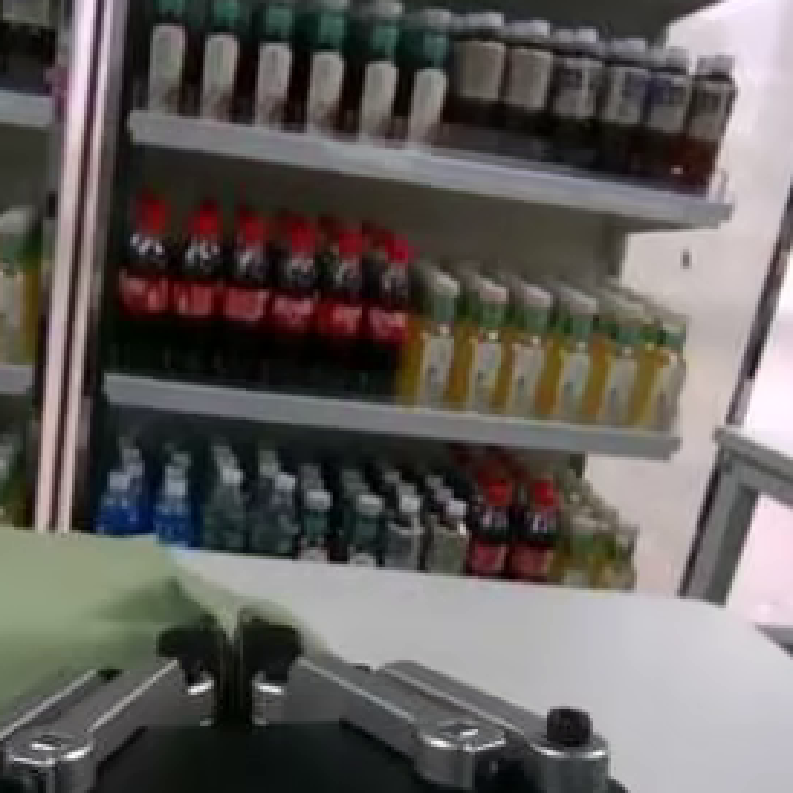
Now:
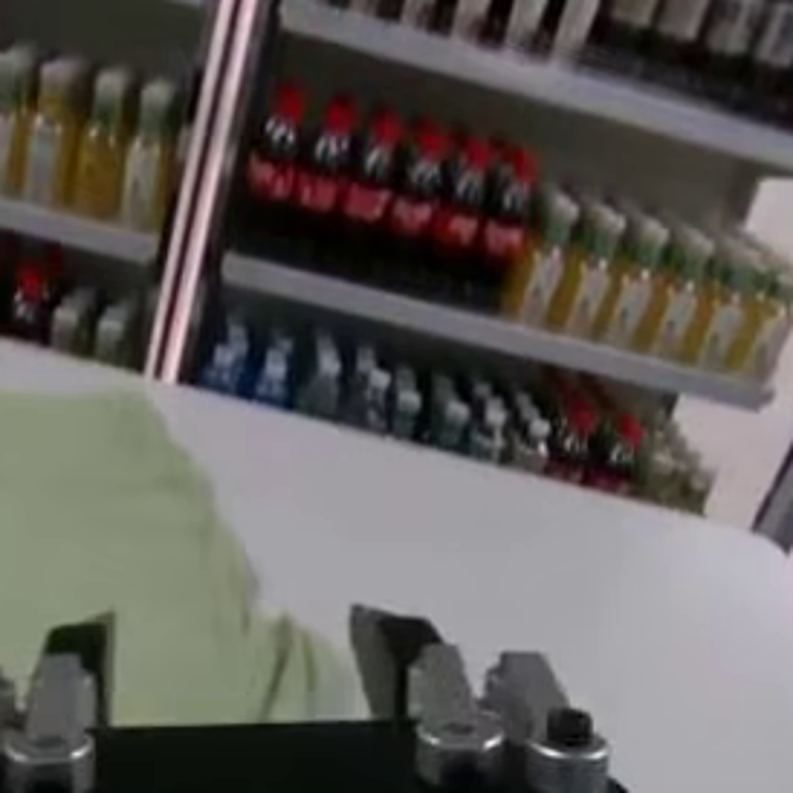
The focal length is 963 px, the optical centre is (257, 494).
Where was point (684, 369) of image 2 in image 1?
[588, 428]
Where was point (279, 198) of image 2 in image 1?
[155, 310]
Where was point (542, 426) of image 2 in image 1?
[458, 506]
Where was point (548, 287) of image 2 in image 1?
[442, 365]
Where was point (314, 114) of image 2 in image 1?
[179, 222]
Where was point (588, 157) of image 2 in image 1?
[458, 233]
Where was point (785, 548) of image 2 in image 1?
[723, 596]
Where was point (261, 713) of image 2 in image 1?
out of view
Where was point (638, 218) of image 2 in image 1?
[518, 286]
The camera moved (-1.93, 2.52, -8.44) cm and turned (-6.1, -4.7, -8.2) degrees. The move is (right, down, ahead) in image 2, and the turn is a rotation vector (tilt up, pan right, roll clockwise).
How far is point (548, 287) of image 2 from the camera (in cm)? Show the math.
In image 1: (442, 365)
Lens distortion: small
Corrected for the turn = (442, 365) rotated by (6.1, 4.7, 8.2) degrees = (554, 290)
Disparity in x = 554 − 548 = 6 px, too small to triangulate
Depth by eye ≈ 143.9 cm
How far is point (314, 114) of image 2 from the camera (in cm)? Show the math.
In image 1: (179, 222)
Lens distortion: small
Corrected for the turn = (179, 222) rotated by (6.1, 4.7, 8.2) degrees = (305, 105)
Disparity in x = 305 − 314 = -9 px, too small to triangulate
Depth by eye ≈ 158.0 cm
